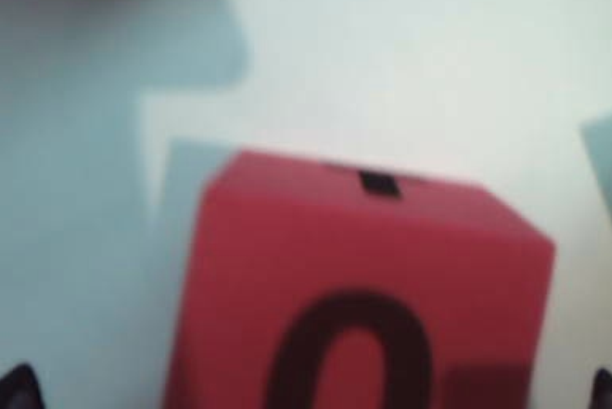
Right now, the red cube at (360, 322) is 1.1 cm from the gripper tips.
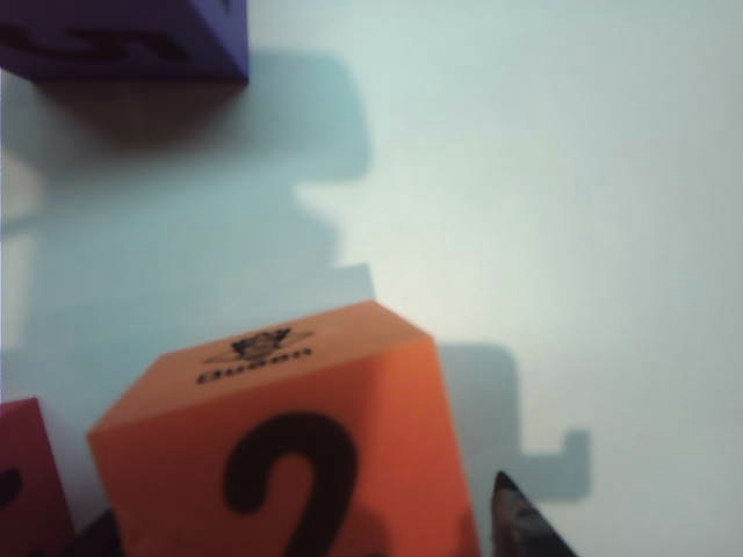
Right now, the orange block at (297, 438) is 2.8 cm from the gripper tips.
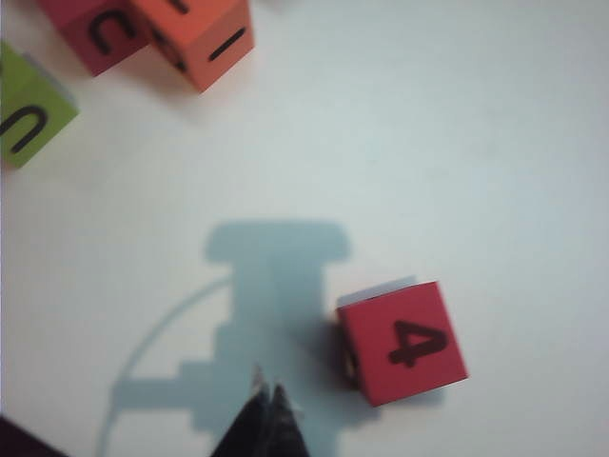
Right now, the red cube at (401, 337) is 13.7 cm from the gripper tips.
